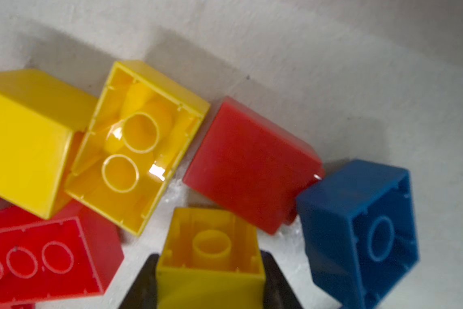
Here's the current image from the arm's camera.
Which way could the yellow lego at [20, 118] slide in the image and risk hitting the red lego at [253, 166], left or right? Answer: right
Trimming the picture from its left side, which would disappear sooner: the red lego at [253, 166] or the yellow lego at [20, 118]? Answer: the yellow lego
